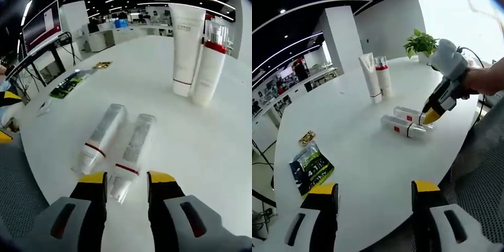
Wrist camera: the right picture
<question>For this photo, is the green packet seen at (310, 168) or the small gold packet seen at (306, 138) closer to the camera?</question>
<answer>the green packet</answer>
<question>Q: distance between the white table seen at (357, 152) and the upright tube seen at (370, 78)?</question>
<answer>roughly 243 millimeters</answer>
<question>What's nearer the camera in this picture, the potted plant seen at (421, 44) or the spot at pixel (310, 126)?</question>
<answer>the spot at pixel (310, 126)</answer>
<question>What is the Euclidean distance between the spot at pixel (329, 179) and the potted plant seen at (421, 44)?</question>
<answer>roughly 1169 millimeters</answer>
